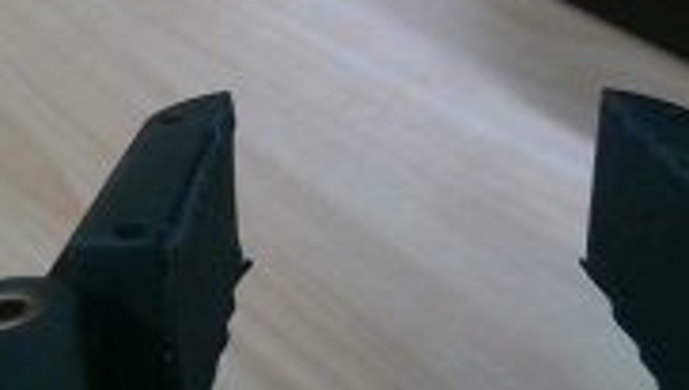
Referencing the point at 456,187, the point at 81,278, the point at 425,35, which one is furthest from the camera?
the point at 425,35

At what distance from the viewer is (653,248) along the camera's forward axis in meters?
0.087

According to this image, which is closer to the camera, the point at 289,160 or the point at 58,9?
the point at 289,160

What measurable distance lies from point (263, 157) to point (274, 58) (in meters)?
0.029

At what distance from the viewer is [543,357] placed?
172 mm

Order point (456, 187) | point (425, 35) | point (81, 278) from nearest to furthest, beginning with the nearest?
point (81, 278) → point (456, 187) → point (425, 35)

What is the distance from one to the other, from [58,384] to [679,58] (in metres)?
0.177

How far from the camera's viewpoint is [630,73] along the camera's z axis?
0.653 feet

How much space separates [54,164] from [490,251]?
10.9 cm

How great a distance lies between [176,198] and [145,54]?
0.151 metres

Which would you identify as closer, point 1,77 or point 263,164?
point 263,164

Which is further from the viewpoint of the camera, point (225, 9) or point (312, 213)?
point (225, 9)

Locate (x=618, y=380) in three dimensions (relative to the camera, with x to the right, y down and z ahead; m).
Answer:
(0.055, 0.036, 0.168)

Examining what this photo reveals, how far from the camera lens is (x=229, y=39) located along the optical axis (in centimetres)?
21.8

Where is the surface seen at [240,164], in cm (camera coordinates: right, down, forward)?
(-2.5, -0.8, 20.0)

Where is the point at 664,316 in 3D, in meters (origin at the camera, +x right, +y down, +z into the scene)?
(0.033, 0.012, 0.086)

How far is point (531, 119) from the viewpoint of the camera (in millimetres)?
197

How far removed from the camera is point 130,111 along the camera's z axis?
0.692 feet

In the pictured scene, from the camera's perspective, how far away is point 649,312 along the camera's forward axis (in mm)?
89

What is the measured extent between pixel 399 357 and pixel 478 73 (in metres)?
0.073

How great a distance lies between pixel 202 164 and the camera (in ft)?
0.280

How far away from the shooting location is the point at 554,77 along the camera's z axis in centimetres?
20.1

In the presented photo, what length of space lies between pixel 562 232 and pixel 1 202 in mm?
134
